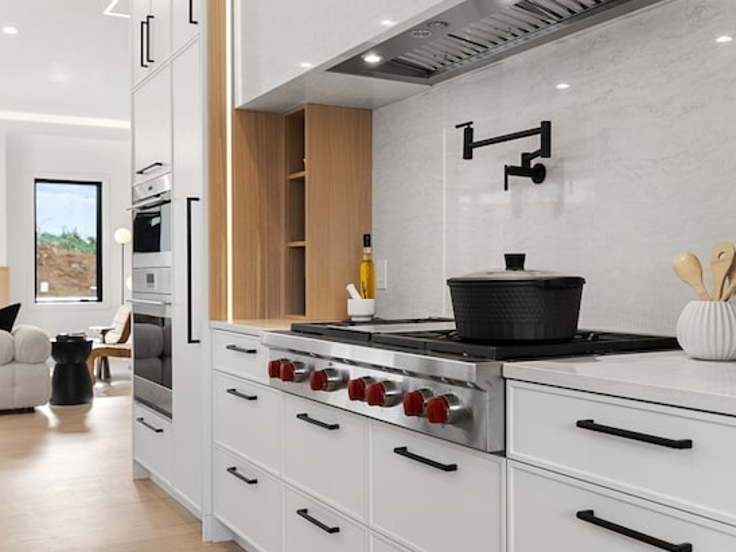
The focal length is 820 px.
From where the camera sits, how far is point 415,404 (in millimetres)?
1816

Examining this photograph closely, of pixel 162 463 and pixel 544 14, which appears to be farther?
pixel 162 463

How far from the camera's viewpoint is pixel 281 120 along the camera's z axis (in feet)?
11.5

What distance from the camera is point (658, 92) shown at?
2.11 meters

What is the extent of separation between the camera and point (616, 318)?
87.6 inches

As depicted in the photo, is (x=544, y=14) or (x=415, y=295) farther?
(x=415, y=295)

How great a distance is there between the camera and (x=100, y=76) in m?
7.56

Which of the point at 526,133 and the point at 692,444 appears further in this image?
the point at 526,133

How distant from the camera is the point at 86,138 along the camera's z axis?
10.2 m

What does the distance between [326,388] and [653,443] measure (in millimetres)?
1130

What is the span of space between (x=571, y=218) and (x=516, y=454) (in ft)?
3.15

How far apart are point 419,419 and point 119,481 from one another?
2869 millimetres

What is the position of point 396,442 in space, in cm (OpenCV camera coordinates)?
(7, 41, 204)

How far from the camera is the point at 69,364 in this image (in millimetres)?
6924

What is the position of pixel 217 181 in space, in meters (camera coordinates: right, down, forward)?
(-0.62, -0.39, 3.39)

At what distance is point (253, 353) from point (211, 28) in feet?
4.60

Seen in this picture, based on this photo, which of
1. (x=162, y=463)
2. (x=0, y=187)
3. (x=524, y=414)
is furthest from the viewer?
(x=0, y=187)

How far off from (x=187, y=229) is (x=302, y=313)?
62 cm

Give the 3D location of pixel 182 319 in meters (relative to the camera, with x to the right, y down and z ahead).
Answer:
(-0.81, 0.19, 3.56)

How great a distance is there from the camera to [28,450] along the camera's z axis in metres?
5.10

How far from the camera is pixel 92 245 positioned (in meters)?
10.3

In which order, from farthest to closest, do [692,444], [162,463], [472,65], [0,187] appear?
[0,187]
[162,463]
[472,65]
[692,444]

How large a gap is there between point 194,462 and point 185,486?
192mm
